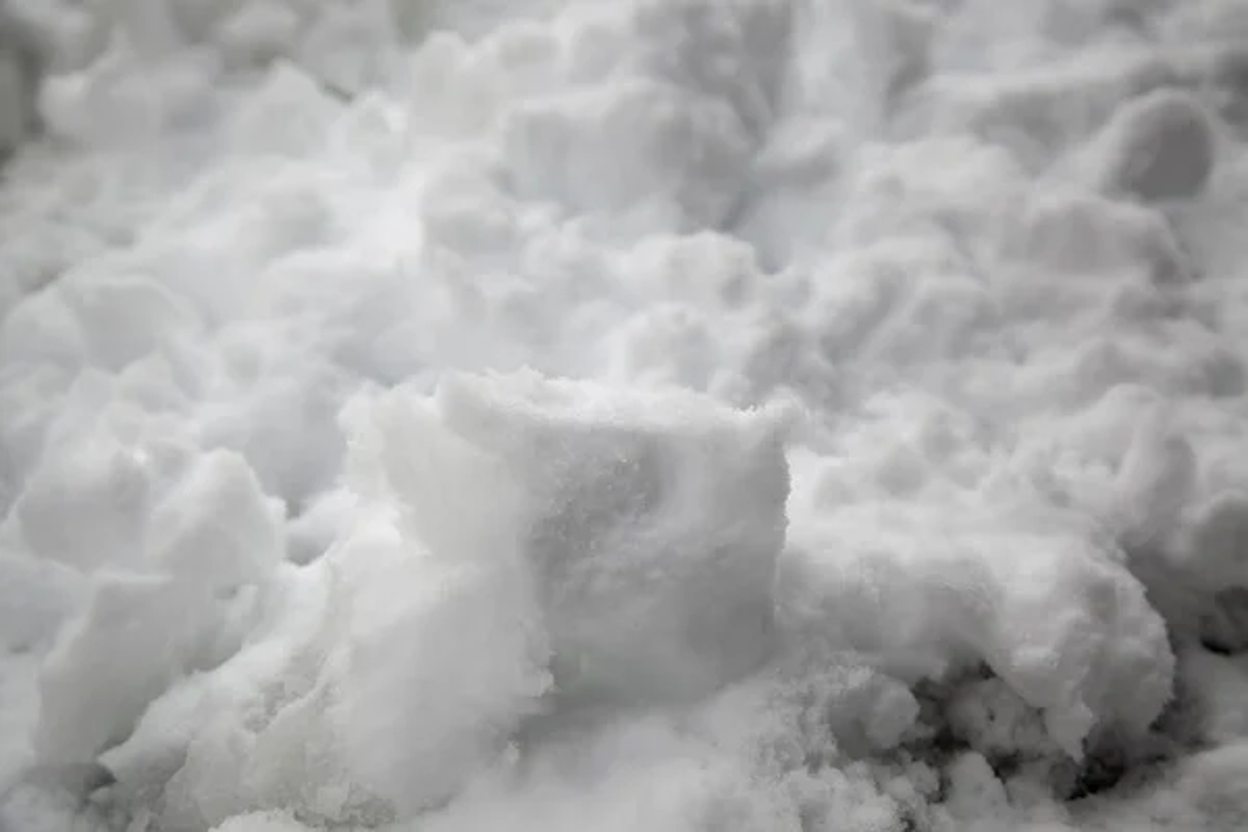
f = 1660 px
the snow chunk at (x=637, y=527)_width:
180 mm
